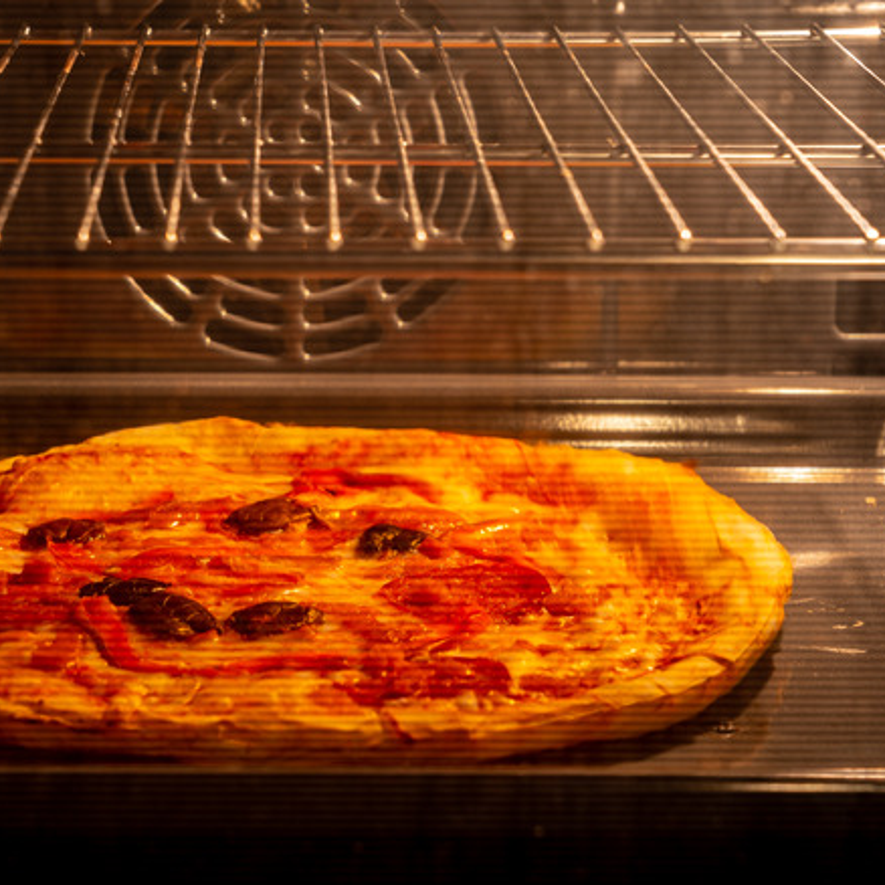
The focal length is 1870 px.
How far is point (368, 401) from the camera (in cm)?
61.2
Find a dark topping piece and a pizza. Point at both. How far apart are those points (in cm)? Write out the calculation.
Dark topping piece: at (273, 619), depth ≈ 49.9 cm
Pizza: at (285, 597), depth ≈ 51.8 cm
Gap in the image plane ≈ 0.5 cm
Depth gap = 51.8 - 49.9 = 1.9 cm
Total distance = √(gap in the image plane² + depth gap²) = √(0.5² + 1.9²) = 2.0 cm
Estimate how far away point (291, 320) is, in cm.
63.7
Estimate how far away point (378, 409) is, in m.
0.61
